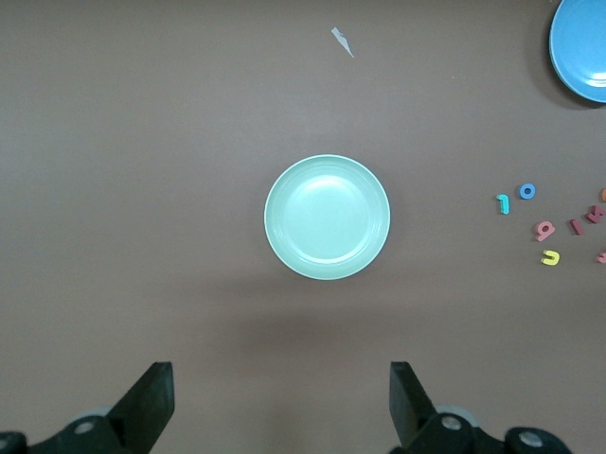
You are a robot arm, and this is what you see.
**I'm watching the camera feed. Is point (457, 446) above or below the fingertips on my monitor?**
Below.

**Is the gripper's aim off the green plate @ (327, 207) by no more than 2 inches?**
no

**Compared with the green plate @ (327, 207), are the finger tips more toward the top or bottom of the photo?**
Bottom.

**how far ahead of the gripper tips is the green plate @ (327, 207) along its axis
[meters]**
0.436 meters forward.

